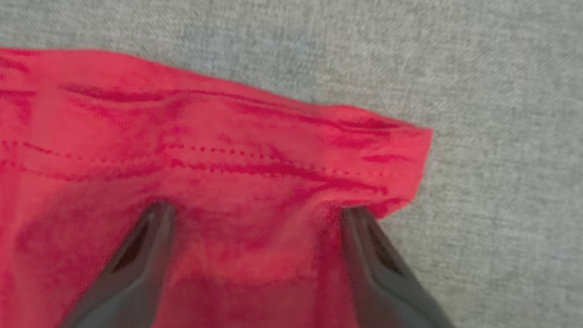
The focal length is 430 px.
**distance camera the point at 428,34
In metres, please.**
Maybe 0.126 metres.

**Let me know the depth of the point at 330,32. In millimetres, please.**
About 124 millimetres.

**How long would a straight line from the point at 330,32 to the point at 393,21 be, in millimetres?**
I'd say 18 millimetres.

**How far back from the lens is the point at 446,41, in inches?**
Depth: 5.0 inches.

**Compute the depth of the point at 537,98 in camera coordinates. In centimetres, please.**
Maybe 12.3 centimetres.

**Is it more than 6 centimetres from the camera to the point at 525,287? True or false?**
true

